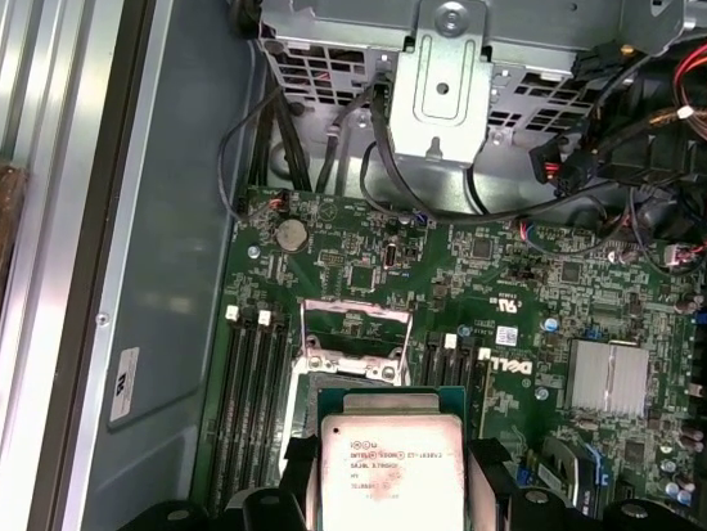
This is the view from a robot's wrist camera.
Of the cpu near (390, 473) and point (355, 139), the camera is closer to the cpu near (390, 473).
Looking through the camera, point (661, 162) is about 25cm away.
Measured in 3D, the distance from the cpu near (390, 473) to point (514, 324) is 20cm.
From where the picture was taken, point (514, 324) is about 32cm away.
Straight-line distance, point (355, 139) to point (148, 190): 18cm.
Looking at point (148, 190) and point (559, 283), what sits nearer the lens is point (148, 190).
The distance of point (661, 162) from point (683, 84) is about 4cm.
